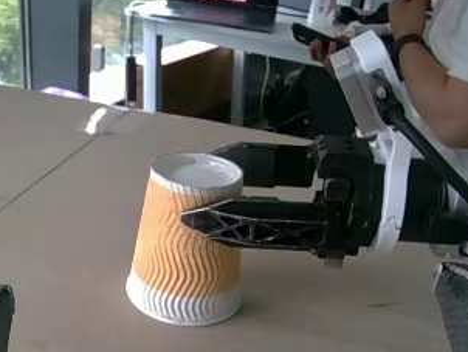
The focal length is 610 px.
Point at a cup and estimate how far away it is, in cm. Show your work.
Position in the image: (185, 273)
Edges: (183, 324), (185, 154)
Size in pixels = sqrt((185 - 183)**2 + (324 - 154)**2) = 170 px
Real size ~ 10.2 cm
Depth = focal length * real size / size in pixels = 610 * 10.2 / 170 = 36.6 cm
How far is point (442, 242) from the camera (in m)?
0.343
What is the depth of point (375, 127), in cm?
33.7
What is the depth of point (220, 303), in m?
0.367
